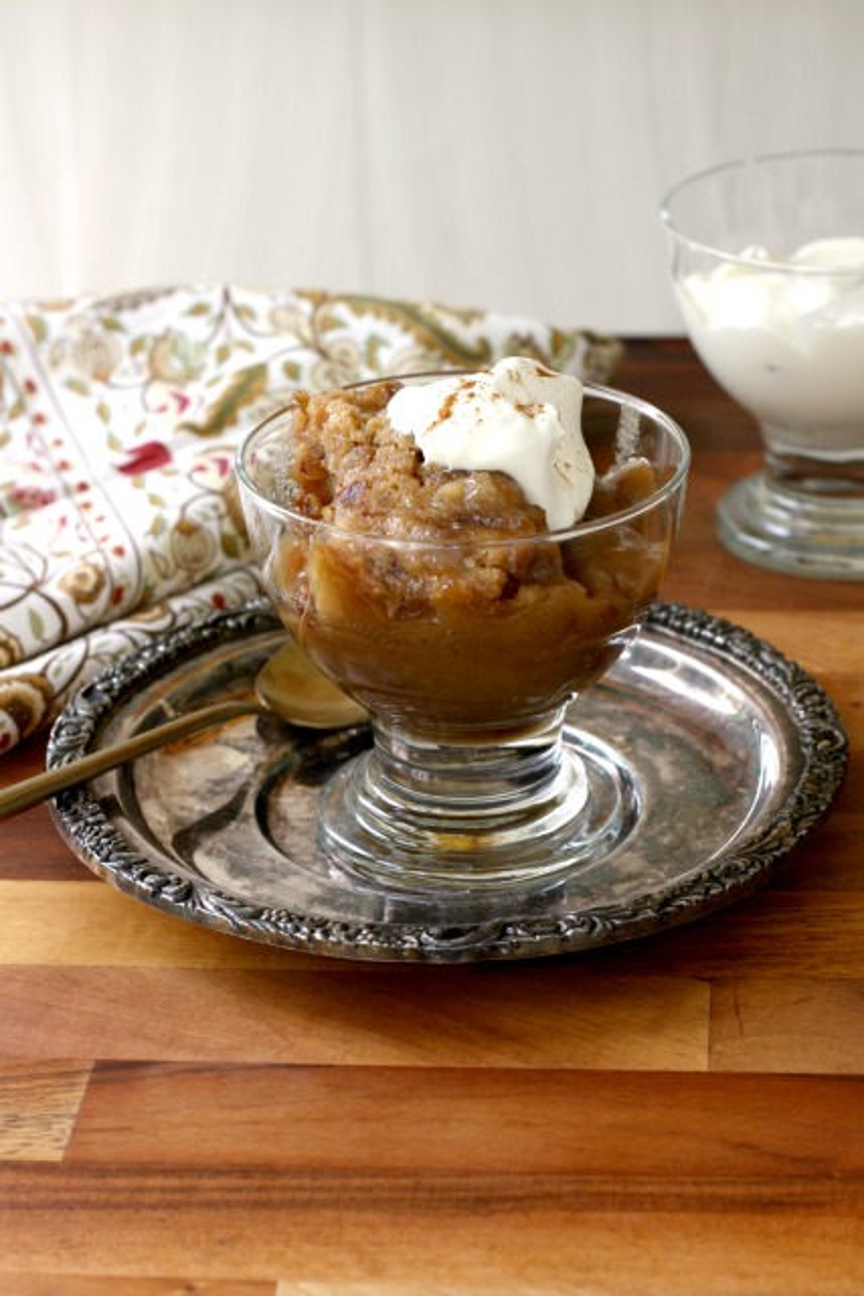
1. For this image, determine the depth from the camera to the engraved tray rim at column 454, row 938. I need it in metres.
0.57
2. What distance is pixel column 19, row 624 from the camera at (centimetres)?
71
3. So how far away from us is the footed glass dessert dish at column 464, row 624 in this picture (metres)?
0.59
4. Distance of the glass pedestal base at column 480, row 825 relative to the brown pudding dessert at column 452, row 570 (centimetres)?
7
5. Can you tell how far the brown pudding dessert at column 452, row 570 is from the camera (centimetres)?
58
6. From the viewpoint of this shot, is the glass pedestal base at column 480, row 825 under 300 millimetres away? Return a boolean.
false
